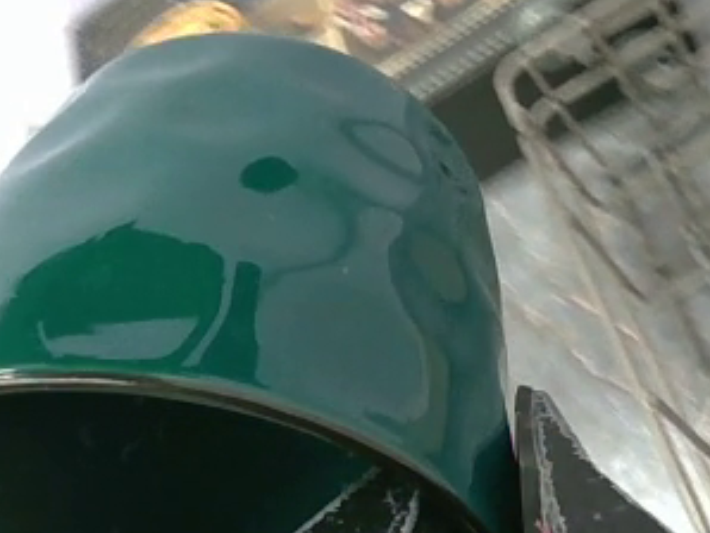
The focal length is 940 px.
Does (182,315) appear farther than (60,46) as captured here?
No

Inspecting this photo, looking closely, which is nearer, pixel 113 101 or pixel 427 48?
pixel 113 101

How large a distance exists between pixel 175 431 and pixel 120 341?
0.077m

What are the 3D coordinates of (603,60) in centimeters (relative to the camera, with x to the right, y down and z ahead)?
(11.3, -9.4, 41.5)

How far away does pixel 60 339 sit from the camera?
0.093 metres

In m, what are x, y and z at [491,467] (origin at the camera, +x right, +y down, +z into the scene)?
(0.016, 0.023, 0.107)

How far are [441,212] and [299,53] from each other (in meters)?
0.037

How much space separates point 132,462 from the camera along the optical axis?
162mm

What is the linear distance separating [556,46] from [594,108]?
0.263 feet

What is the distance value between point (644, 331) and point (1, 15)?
1.731 feet

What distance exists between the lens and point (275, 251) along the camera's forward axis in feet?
0.347

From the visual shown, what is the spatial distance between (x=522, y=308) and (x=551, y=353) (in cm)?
3.1

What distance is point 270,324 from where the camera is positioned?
0.319 ft

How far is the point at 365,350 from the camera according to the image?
0.333 feet

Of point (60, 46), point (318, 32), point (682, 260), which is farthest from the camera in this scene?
point (60, 46)

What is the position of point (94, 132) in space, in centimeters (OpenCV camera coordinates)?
(-3.3, -1.7, 12.8)

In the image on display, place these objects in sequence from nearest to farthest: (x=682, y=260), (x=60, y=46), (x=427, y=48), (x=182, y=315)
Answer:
1. (x=182, y=315)
2. (x=682, y=260)
3. (x=427, y=48)
4. (x=60, y=46)

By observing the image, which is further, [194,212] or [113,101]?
[113,101]

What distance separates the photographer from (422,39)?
0.469 meters

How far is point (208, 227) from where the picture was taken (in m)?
0.107

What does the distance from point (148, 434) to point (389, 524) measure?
3.21 inches

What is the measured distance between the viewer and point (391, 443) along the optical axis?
96 mm

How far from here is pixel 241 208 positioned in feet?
0.362
